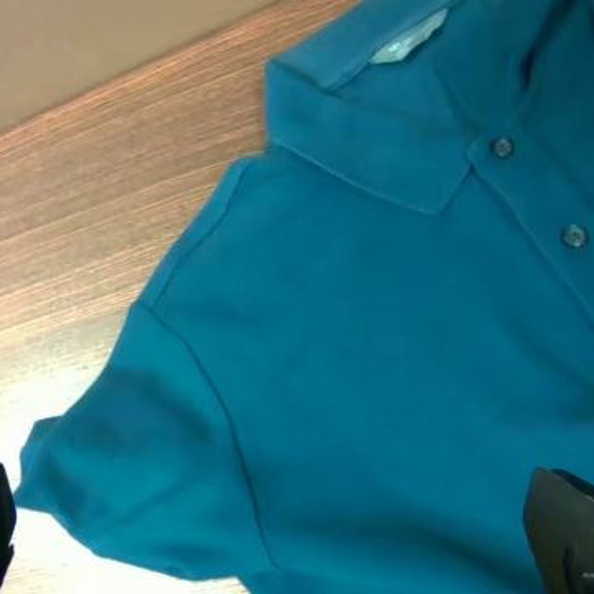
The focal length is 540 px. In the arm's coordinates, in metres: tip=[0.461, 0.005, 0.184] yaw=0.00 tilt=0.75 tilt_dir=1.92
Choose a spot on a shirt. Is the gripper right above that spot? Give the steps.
Shirt: at (477, 291)
Spot straight below the gripper: (395, 458)
Error right in the picture ≈ 0.047 m
Error up in the picture ≈ 0.085 m
Picture right, in the arm's axes = (cos(yaw), sin(yaw)) = (cos(0.00), sin(0.00)) = (1.000, 0.000)
Picture up, in the arm's axes = (-sin(yaw), cos(yaw)) = (0.000, 1.000)
Move = error right × picture right + error up × picture up = 0.047 × (1.000, 0.000) + 0.085 × (0.000, 1.000) = (0.047, 0.085) m
Target = tip + move = (0.461, 0.005) + (0.047, 0.085) = (0.508, 0.090) m
Length of the move = √(0.047² + 0.085²) = 0.097 m
Lined up (within 0.02 m)? 0.097 ≥ 0.02, so no
